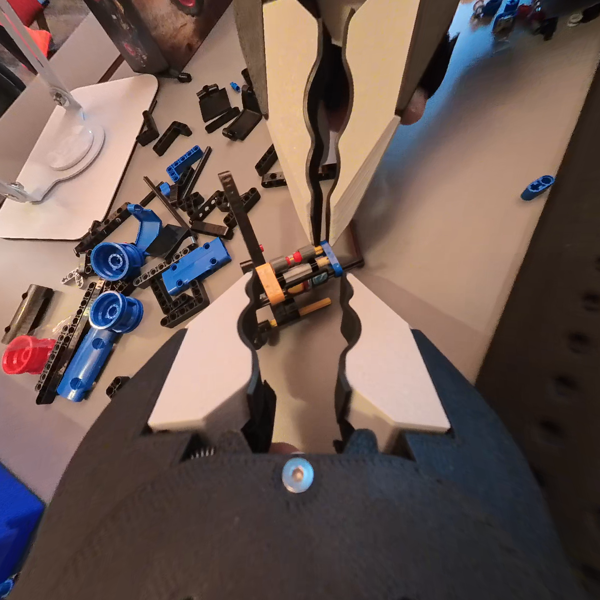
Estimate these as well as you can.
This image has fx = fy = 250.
(1) Depth to pixel [153, 232], please. I need it in meters.
Solution: 0.227m
(2) How far off is pixel [464, 13] from whoever took this picture? I need it in meters.
Solution: 0.218m
(3) Can you tell how far pixel [551, 33] is from the camera? I need it in meters.
Solution: 0.187m
(4) Which is nearer in depth, pixel [39, 335] or pixel [41, 63]?
Solution: pixel [39, 335]
(5) distance camera pixel [206, 7]
I need it in meters.
Solution: 0.292m
(6) Depth to pixel [197, 134], please. I need it in meters.
Solution: 0.258m
(7) Distance between pixel [464, 13] and pixel [551, 33] please
I need it in meters.
Solution: 0.074m
